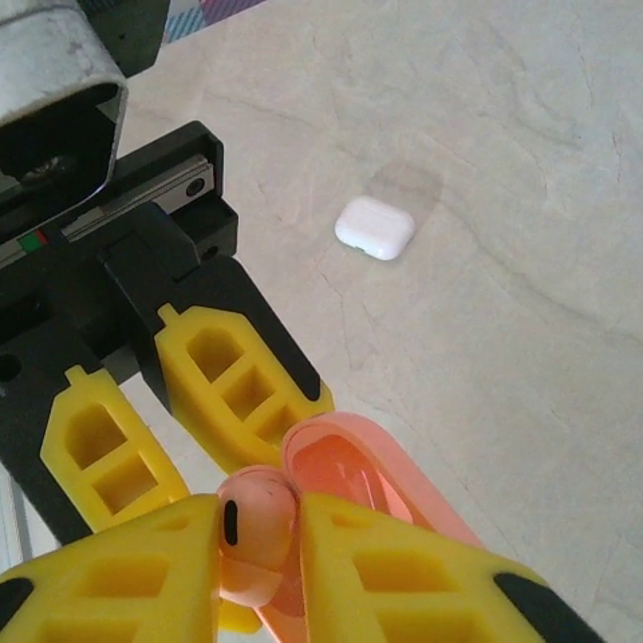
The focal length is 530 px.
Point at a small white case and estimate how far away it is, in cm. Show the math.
Pixel: (371, 227)
Endpoints: (343, 213), (408, 243)
Apparent size = sqrt((408 - 343)^2 + (243 - 213)^2) = 72 px
Real size ≈ 5.7 cm
Distance = focal length * real size / apparent size = 530 * 5.7 / 72 = 42.0 cm
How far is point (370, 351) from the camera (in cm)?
40.2
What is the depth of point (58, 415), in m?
0.099
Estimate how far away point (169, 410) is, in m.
0.126
